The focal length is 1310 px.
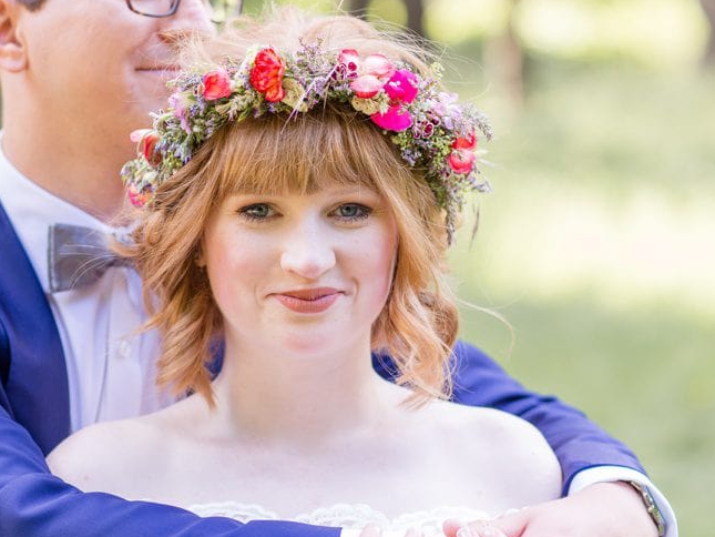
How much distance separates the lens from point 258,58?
2617 mm

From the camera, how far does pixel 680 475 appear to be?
7173 mm

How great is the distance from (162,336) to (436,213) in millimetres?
687

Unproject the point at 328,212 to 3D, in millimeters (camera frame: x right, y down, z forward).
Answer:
(-58, -113, 2651)

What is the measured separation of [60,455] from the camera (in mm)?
2777

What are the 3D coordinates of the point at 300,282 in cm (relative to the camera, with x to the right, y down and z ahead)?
(-11, 3, 259)

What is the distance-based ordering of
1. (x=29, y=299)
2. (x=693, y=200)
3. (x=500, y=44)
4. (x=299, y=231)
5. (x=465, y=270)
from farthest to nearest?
1. (x=500, y=44)
2. (x=693, y=200)
3. (x=465, y=270)
4. (x=29, y=299)
5. (x=299, y=231)

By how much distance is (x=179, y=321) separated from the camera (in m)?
2.93

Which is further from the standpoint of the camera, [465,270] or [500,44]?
[500,44]

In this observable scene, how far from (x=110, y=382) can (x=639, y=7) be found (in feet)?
108

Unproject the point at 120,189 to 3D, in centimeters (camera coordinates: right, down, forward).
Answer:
(-63, -21, 349)

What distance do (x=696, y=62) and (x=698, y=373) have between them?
18.3 meters

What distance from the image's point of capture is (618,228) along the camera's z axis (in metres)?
11.8

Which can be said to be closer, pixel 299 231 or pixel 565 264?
pixel 299 231

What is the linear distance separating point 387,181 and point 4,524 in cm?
100

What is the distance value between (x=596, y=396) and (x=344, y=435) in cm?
541

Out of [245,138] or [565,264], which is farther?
[565,264]

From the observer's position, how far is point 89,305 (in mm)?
3194

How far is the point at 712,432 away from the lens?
770 centimetres

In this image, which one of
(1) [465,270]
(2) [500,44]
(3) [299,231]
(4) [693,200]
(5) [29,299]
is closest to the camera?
(3) [299,231]

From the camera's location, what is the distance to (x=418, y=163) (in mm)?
2813

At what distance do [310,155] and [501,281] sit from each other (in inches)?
317

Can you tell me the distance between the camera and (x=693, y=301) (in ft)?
32.0
